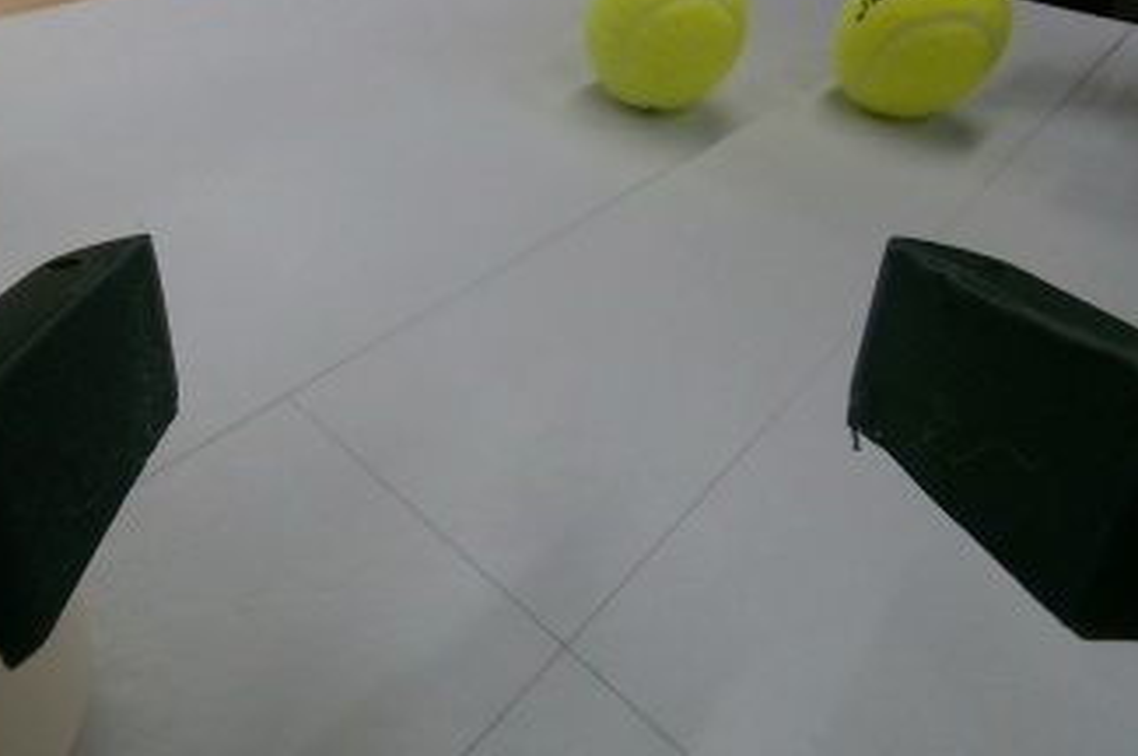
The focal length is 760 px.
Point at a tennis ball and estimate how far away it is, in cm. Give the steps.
Position in the image: (663, 12)
Endpoints: (586, 24), (744, 24)
Apparent span = 744 - 586 = 158 px
Physical span ≈ 6.2 cm
Distance = focal length · physical span / apparent span = 760 · 6.2 / 158 = 29.8 cm
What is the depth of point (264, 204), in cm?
25.6
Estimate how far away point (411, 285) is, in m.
0.23
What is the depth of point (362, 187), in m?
0.27
